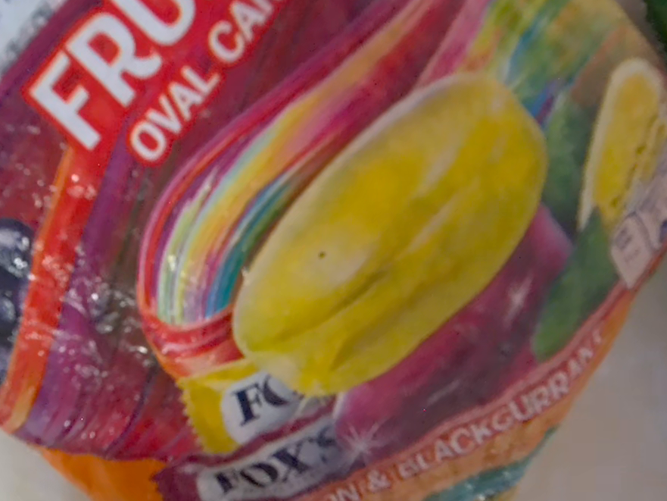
Query: depth from camera for point (x=160, y=270)
[cm] Roughly is fine. Answer in a sentence.
Result: It's 7 centimetres away.
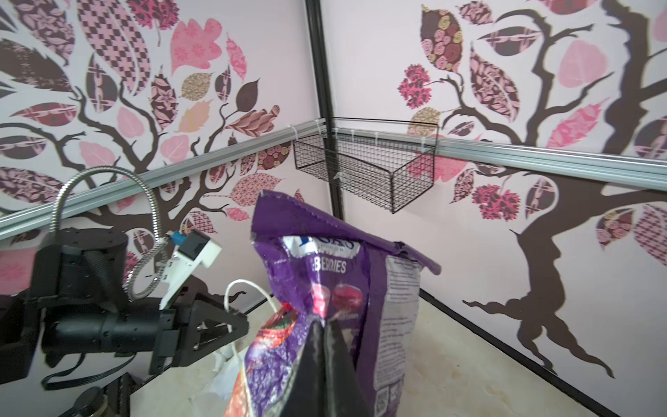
Query: depth from camera for point (x=531, y=286)
[cm] Roughly is fine. Answer in a sentence.
Result: It's 50 centimetres away.
